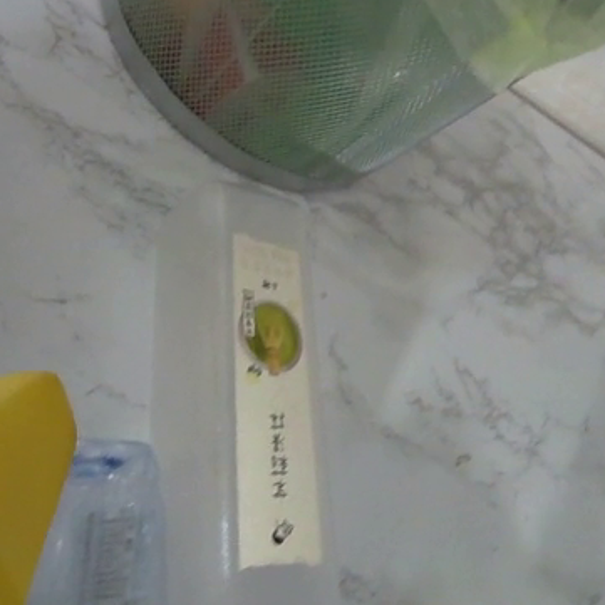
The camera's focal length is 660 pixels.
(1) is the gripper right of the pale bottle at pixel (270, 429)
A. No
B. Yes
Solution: B
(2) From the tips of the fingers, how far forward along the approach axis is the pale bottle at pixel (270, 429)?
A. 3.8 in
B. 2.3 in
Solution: A
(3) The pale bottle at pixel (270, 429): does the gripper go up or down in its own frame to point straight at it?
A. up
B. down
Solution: B
